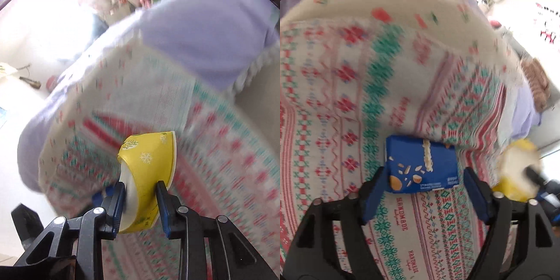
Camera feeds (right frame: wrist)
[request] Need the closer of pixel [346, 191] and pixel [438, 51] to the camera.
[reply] pixel [438, 51]
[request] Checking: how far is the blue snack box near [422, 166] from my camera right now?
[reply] 5.4 in
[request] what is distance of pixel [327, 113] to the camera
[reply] 3.9 in
